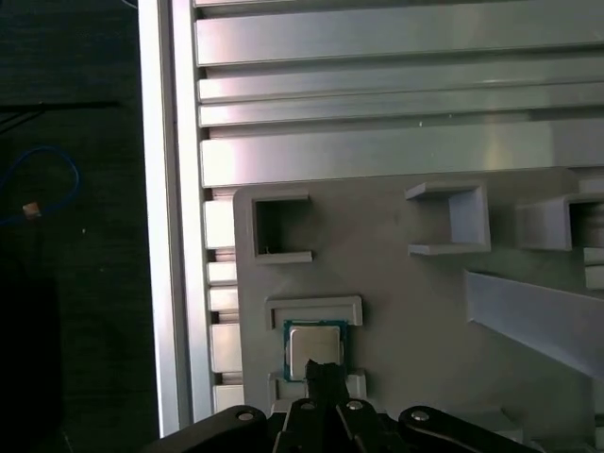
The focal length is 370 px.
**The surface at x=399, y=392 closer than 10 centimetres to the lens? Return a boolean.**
false

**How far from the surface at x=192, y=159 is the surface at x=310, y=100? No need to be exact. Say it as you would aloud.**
nine centimetres

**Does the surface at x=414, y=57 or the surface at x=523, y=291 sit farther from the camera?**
the surface at x=414, y=57

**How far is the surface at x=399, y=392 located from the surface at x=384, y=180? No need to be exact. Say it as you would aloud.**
thirteen centimetres

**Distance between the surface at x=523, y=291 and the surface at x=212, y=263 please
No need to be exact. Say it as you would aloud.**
eighteen centimetres

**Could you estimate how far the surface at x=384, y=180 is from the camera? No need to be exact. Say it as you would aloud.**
twenty-three centimetres

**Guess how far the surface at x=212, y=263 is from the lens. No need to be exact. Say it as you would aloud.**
twenty-four centimetres

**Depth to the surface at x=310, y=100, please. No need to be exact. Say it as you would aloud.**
twenty-four centimetres

